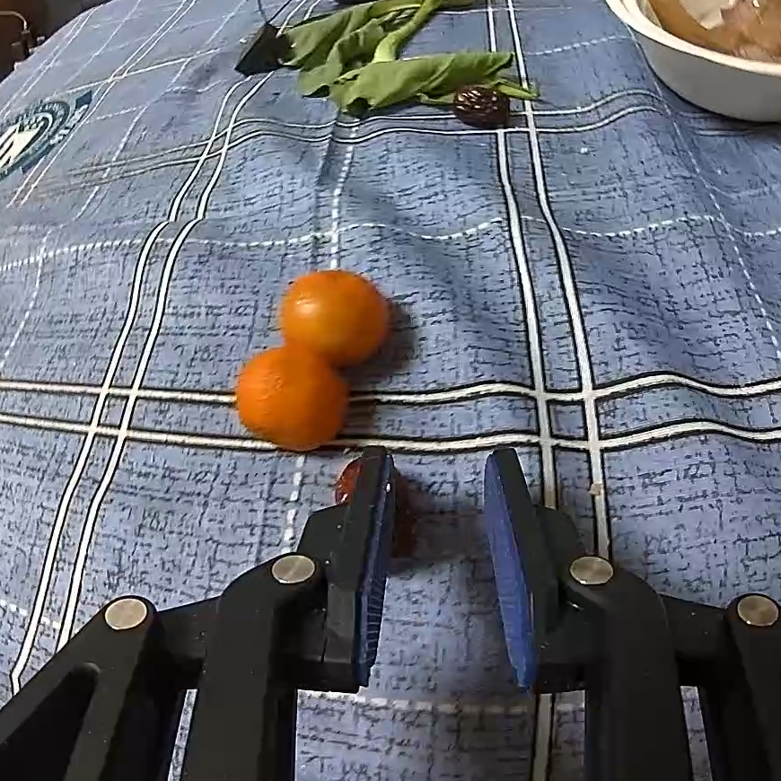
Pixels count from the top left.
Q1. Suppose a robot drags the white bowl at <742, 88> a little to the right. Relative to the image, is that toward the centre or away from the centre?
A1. away from the centre

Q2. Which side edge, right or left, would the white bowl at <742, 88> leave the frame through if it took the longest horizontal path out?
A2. left

